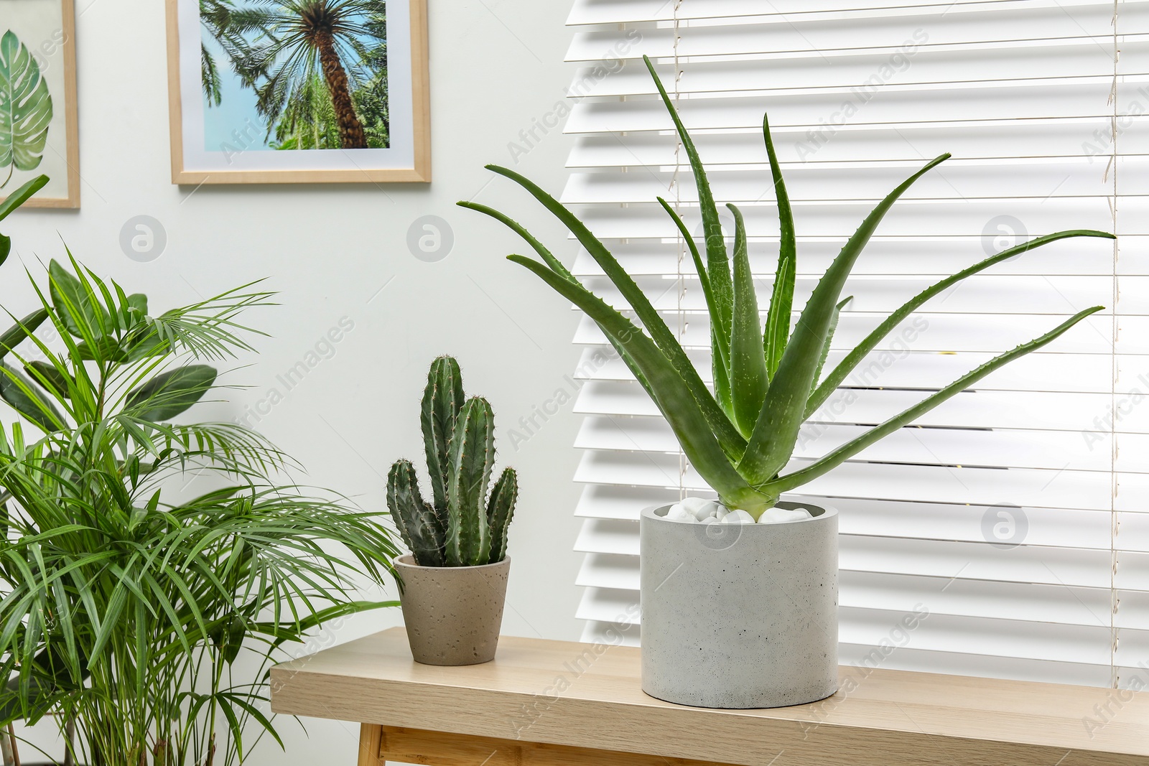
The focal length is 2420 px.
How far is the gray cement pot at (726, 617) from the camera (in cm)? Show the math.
Edges: (788, 502), (787, 705)
True span ≈ 17.2 cm
Apparent span = √((788 - 787)² + (705 - 502)²) = 203 px
Depth = focal length · true span / apparent span = 2420 · 17.2 / 203 = 205.0 cm
